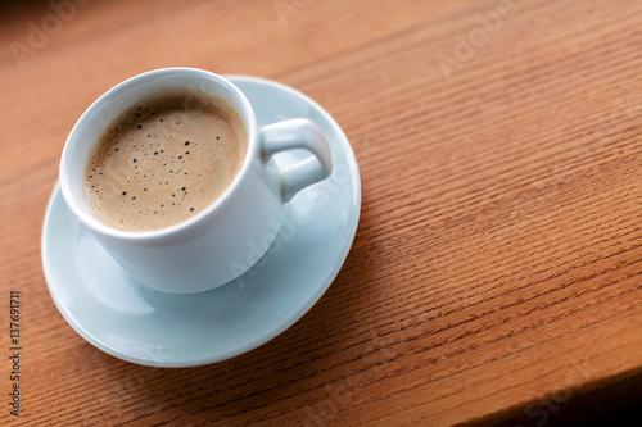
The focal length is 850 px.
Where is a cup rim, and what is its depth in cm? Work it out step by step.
Pixel: (193, 218)
Endpoints: (69, 208), (249, 103)
Apparent span = √((249 - 69)² + (208 - 103)²) = 208 px
Actual span ≈ 7.4 cm
Depth = focal length × actual span / apparent span = 850 × 7.4 / 208 = 30.2 cm
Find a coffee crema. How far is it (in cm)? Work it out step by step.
Pixel: (163, 160)
Endpoints: (90, 207), (238, 114)
Apparent span = √((238 - 90)² + (207 - 114)²) = 175 px
Actual span ≈ 6.7 cm
Depth = focal length × actual span / apparent span = 850 × 6.7 / 175 = 32.5 cm
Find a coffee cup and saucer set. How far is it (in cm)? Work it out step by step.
Pixel: (217, 242)
Endpoints: (66, 319), (348, 145)
Apparent span = √((348 - 66)² + (319 - 145)²) = 331 px
Actual span ≈ 12.7 cm
Depth = focal length × actual span / apparent span = 850 × 12.7 / 331 = 32.6 cm
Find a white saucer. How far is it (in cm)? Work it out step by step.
Pixel: (233, 301)
Endpoints: (78, 332), (358, 191)
Apparent span = √((358 - 78)² + (332 - 191)²) = 313 px
Actual span ≈ 12.1 cm
Depth = focal length × actual span / apparent span = 850 × 12.1 / 313 = 32.9 cm
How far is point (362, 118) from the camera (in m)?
0.386
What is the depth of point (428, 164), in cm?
36.6
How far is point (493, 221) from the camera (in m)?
0.344
